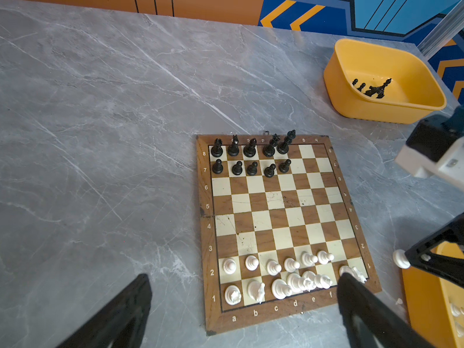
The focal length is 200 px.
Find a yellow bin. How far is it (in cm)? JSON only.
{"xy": [370, 62], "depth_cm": 47.1}
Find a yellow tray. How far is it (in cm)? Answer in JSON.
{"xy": [431, 292], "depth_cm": 25.0}
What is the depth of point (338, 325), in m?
0.257
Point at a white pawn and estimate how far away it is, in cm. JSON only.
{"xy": [292, 264], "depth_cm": 25.0}
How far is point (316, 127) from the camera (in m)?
0.392
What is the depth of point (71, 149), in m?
0.273
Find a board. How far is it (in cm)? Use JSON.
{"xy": [280, 216], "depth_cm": 28.2}
